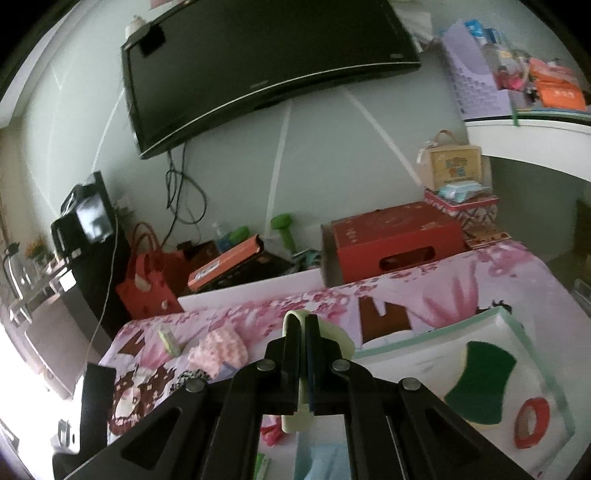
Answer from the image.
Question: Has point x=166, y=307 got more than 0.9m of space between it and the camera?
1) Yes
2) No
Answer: 2)

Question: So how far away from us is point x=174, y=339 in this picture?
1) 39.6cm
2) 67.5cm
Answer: 1)

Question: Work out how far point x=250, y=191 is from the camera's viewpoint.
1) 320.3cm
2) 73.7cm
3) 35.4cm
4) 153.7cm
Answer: 2)

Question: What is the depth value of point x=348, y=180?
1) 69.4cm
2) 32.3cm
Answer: 1)

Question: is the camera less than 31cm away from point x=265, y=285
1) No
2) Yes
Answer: 1)

